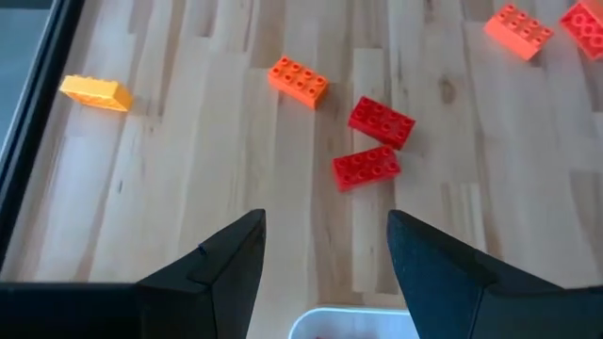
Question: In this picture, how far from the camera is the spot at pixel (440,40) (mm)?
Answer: 374 millimetres.

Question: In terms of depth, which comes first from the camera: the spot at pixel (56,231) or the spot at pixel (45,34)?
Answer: The spot at pixel (56,231).

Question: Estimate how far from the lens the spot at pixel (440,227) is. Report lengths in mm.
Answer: 312 millimetres.

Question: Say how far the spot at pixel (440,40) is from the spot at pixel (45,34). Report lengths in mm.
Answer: 492 millimetres.

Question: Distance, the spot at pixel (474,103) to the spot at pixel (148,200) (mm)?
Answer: 382 millimetres.

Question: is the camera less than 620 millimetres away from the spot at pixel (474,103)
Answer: Yes.

